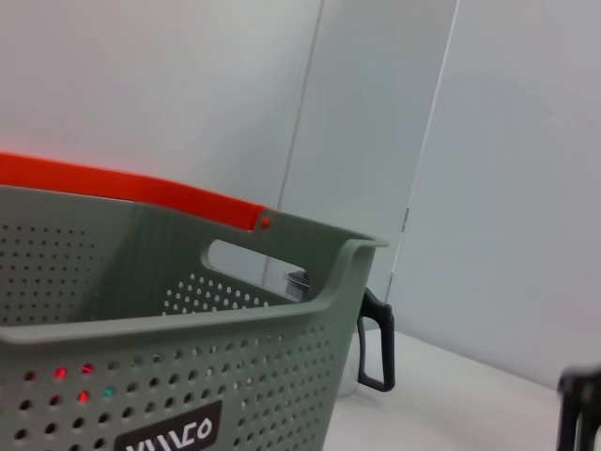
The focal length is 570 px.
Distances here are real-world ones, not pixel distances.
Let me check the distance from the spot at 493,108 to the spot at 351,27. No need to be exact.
approx. 33 centimetres

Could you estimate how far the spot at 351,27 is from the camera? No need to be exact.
approx. 71 centimetres

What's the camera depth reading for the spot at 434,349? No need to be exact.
approx. 93 centimetres

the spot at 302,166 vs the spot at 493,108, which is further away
the spot at 493,108

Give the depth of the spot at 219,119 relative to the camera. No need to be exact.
approx. 57 centimetres

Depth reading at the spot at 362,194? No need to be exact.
approx. 84 centimetres

